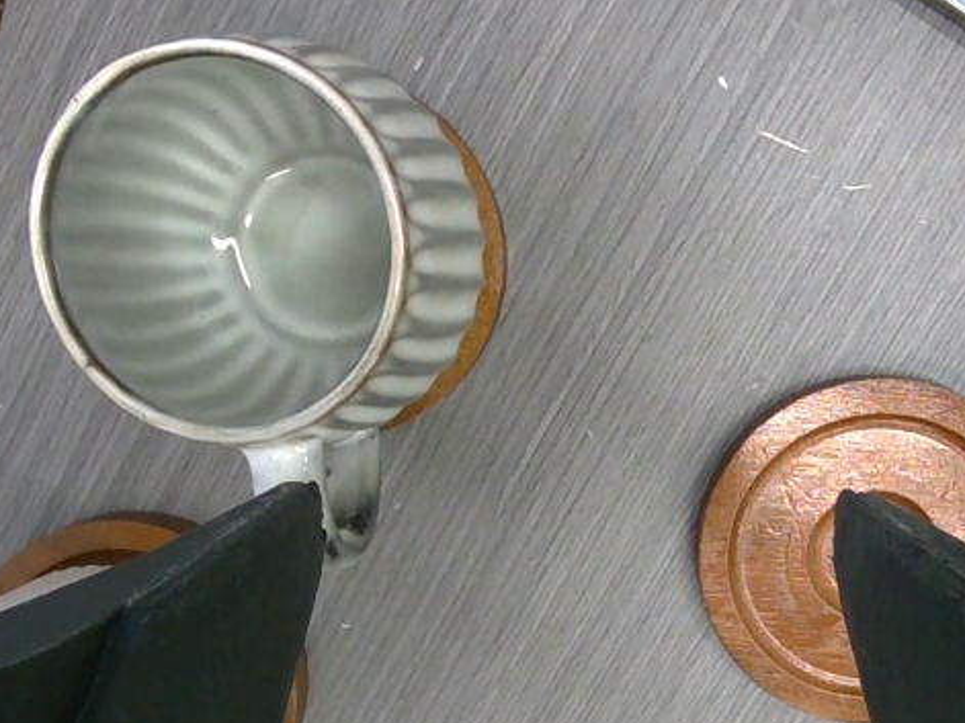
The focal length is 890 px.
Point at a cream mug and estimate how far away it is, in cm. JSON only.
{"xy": [255, 226], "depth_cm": 26.4}
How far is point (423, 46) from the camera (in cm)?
26.4
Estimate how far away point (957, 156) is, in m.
0.263
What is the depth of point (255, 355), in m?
0.253
